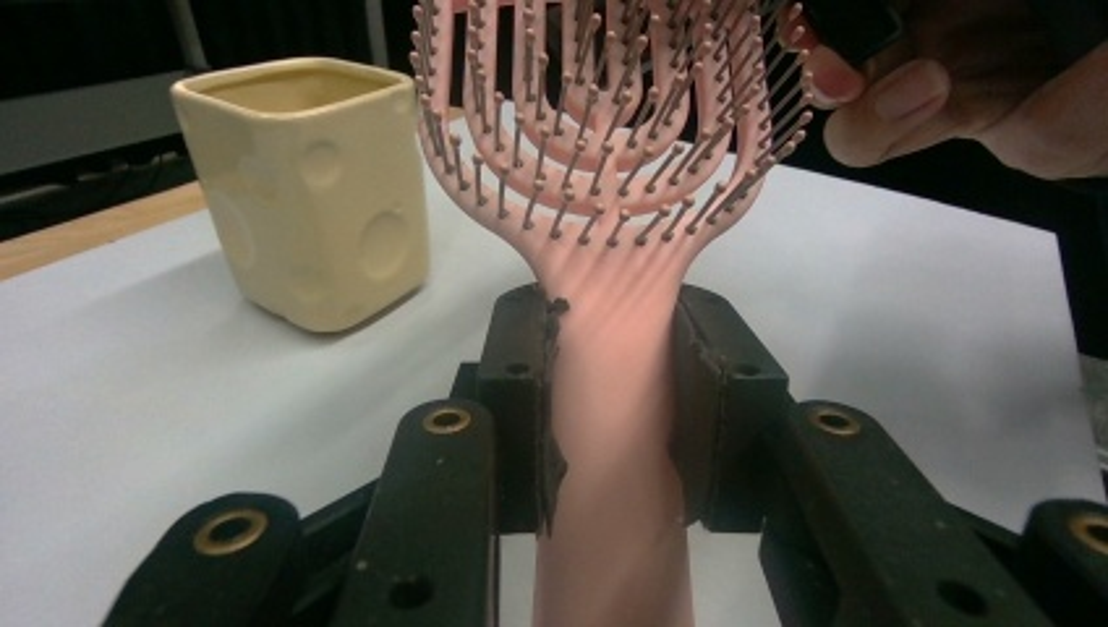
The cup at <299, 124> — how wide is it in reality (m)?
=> Around 0.097 metres across.
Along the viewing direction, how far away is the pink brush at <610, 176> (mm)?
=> Depth: 93 millimetres.
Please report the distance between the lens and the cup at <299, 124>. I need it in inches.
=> The cup at <299, 124> sits about 8.4 inches away.
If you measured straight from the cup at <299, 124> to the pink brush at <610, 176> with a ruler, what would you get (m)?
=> Just about 0.168 metres.
